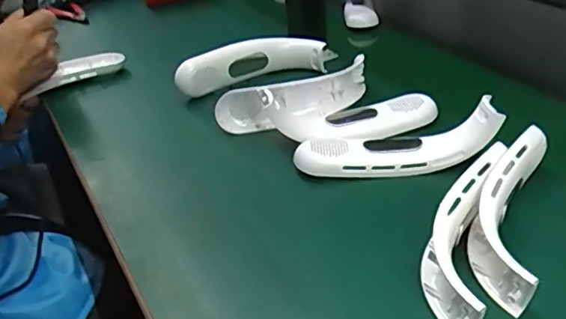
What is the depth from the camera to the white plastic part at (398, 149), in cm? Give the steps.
Edges: (299, 170), (505, 117)
Real size parallel to the image plane ≈ 21.2 cm
Size in the image = √((505 − 299)² + (170 − 117)²) = 213 px
Focal length ≈ 540 px
Depth = focal length × real size / size in the image = 540 × 21.2 / 213 = 53.7 cm
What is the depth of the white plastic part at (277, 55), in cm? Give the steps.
Edges: (175, 84), (335, 54)
Real size parallel to the image plane ≈ 21.8 cm
Size in the image = √((335 − 175)² + (84 − 54)²) = 163 px
Depth = focal length × real size / size in the image = 540 × 21.8 / 163 = 72.2 cm
